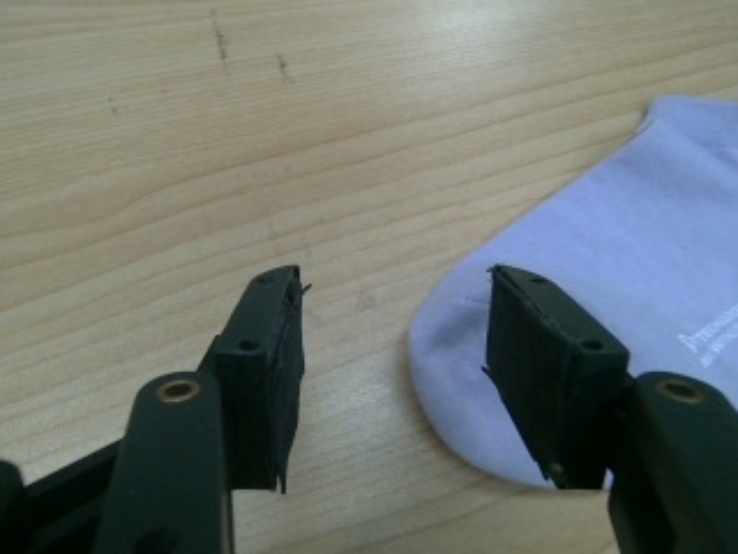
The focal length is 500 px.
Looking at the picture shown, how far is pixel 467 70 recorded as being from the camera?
0.195 m

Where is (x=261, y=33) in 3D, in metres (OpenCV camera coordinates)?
(-0.043, -0.096, 0.196)

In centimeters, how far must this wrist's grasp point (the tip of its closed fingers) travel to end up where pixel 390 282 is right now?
3.9

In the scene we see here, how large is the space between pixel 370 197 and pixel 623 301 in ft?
0.272

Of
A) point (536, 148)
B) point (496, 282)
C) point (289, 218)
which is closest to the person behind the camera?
point (496, 282)

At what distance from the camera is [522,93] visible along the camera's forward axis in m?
0.192

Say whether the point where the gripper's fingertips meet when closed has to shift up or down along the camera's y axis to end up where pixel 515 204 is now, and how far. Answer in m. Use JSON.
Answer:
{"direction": "up", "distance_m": 0.032}

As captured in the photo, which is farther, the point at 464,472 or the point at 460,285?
the point at 460,285

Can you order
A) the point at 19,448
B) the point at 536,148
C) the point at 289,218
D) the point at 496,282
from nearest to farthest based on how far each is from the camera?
1. the point at 496,282
2. the point at 19,448
3. the point at 289,218
4. the point at 536,148

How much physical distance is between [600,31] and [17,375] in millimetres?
245

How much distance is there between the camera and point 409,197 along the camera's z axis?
16.7cm

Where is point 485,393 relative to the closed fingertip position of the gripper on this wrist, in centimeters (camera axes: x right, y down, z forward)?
(2.5, 2.1, 1.1)

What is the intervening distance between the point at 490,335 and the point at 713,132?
0.458 ft

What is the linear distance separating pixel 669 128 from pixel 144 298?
180 millimetres

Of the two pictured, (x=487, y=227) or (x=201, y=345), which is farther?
(x=487, y=227)

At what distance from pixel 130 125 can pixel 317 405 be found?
0.384 feet

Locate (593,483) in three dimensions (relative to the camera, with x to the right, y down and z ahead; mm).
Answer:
(34, 31, 77)

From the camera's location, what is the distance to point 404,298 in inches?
5.92

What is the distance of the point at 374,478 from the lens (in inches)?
5.03

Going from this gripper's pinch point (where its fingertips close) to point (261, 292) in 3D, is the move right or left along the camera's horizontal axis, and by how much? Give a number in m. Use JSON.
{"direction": "left", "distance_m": 0.023}

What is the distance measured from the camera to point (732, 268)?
15.9 cm

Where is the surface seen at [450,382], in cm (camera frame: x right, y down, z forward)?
(2.1, 2.7, 13.2)

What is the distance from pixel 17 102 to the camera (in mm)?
171

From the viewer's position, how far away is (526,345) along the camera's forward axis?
0.084m

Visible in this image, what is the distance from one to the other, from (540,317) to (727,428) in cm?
2.7

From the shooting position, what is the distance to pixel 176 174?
16.3 centimetres

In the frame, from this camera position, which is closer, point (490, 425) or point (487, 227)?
point (490, 425)
